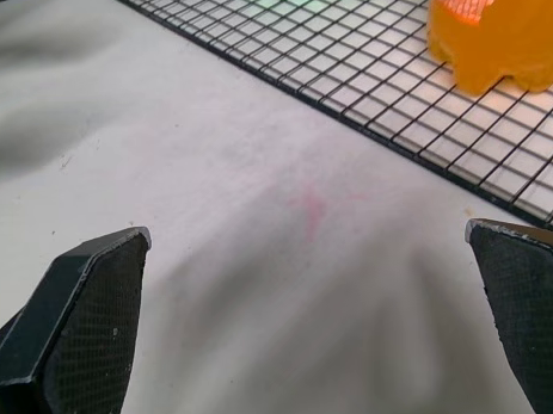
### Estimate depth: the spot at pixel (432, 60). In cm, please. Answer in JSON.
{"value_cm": 21.6}

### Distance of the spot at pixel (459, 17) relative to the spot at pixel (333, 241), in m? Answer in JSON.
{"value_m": 0.097}

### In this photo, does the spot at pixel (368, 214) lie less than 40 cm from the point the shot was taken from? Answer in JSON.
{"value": true}

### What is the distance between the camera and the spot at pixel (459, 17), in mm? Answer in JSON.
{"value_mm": 178}

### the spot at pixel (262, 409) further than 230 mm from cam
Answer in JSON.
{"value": false}

